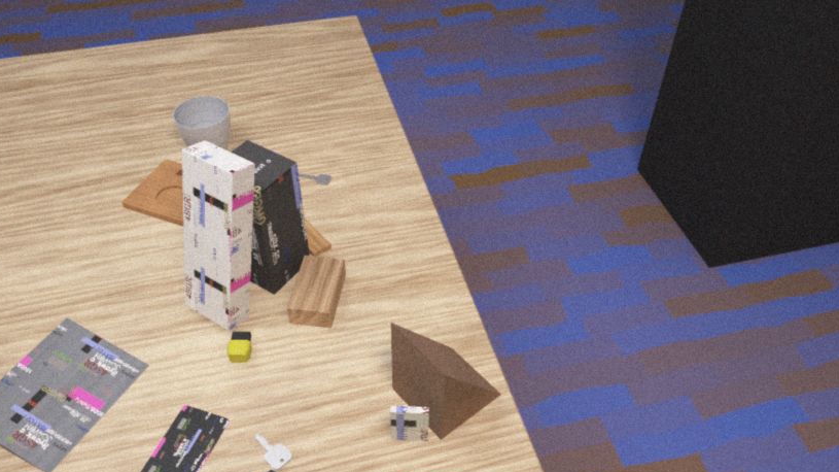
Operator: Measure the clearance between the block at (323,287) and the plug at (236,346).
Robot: Approx. 45 millimeters.
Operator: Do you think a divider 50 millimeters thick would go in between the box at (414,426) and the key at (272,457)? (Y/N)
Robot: Y.
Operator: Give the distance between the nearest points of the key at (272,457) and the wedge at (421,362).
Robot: Approx. 126 millimeters.
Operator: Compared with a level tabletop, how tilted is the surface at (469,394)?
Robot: Approx. 90°.
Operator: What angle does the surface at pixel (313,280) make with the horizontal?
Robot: Approx. 0°.
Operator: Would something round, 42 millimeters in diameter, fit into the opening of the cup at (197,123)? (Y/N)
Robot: Y.
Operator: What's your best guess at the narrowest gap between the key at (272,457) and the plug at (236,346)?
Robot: Approx. 90 millimeters.
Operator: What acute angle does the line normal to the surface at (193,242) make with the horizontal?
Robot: Approx. 15°.
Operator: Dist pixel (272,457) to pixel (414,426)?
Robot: Approx. 143 millimeters.
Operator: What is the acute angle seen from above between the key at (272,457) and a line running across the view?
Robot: Approx. 45°.
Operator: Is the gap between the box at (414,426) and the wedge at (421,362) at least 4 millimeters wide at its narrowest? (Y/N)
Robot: Y.
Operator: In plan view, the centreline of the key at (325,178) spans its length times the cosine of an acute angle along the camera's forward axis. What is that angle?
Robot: Approx. 75°.
